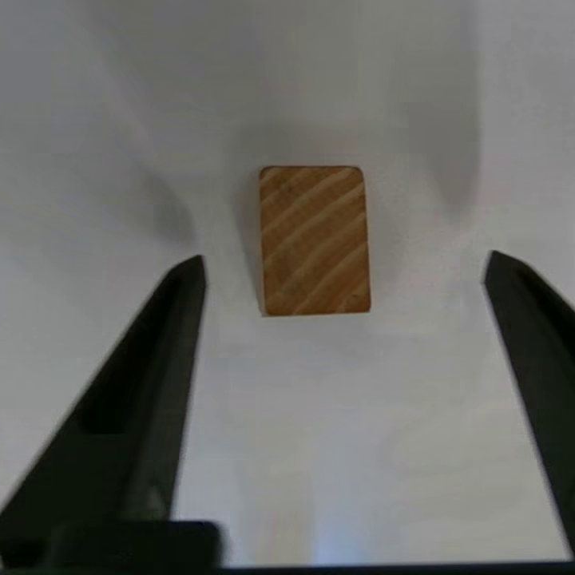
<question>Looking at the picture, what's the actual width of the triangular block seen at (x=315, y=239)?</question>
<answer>~2.6cm</answer>
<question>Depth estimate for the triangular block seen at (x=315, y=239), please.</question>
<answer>~12.2cm</answer>
